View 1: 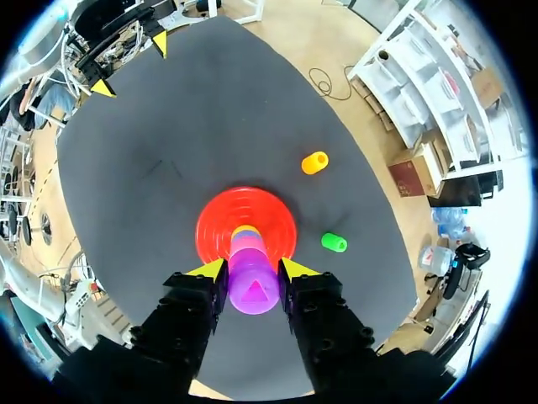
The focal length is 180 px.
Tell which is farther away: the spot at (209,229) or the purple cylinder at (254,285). spot at (209,229)
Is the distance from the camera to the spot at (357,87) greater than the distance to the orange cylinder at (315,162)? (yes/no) Yes.
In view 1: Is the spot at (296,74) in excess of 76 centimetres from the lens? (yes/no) No.
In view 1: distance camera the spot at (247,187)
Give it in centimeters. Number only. 28.0
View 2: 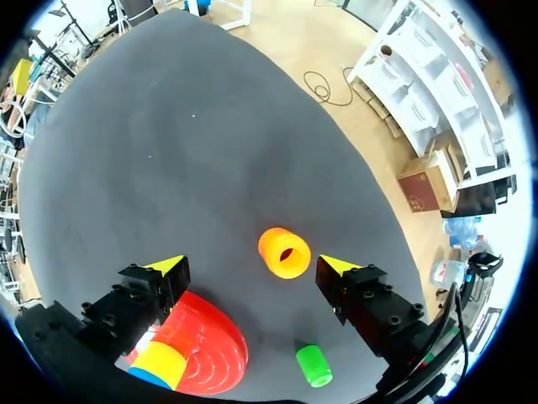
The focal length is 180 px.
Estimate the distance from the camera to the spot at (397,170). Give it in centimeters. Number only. 99.2
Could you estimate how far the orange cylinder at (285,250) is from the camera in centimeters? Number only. 10.9
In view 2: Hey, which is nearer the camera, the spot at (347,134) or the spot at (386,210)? spot at (386,210)
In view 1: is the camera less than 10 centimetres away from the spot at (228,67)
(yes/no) No.
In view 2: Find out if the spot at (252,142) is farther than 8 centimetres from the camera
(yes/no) Yes.
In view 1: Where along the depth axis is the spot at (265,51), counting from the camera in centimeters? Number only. 31.7
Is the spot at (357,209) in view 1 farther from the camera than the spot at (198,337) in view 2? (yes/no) Yes.
